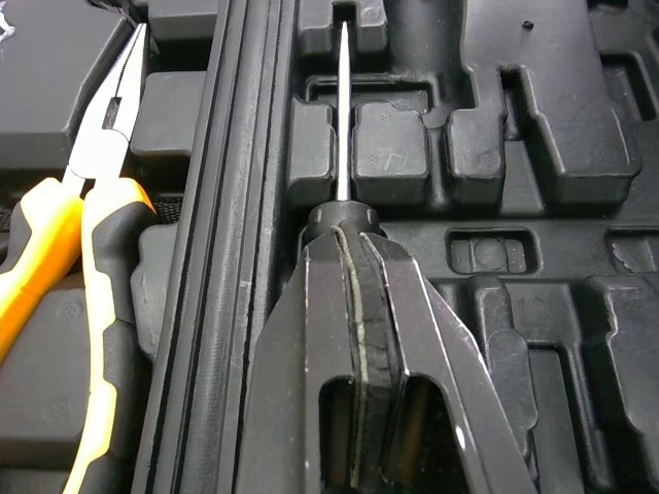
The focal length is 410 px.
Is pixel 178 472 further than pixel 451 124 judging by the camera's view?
No

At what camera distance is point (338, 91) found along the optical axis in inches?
5.30

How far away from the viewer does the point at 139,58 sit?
149mm

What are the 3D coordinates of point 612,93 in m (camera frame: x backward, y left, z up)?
(-0.130, -0.092, 0.050)

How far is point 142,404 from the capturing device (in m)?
0.10

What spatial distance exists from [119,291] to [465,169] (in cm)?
9.9

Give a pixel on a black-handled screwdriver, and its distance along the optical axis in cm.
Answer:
(340, 114), 12.8 cm

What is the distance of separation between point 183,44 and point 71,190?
7.3 cm

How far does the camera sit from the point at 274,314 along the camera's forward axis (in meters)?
0.07

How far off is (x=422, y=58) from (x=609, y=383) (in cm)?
11.4

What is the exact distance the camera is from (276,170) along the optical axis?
111 millimetres

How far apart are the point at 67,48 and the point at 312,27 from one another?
9.8cm

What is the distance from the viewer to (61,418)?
96 millimetres

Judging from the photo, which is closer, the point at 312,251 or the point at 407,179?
the point at 312,251

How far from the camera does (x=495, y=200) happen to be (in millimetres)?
112

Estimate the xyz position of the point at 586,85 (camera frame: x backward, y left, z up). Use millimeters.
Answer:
(-120, -77, 48)

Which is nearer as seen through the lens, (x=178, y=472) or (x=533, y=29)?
(x=178, y=472)

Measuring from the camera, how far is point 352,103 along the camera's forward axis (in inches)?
5.39
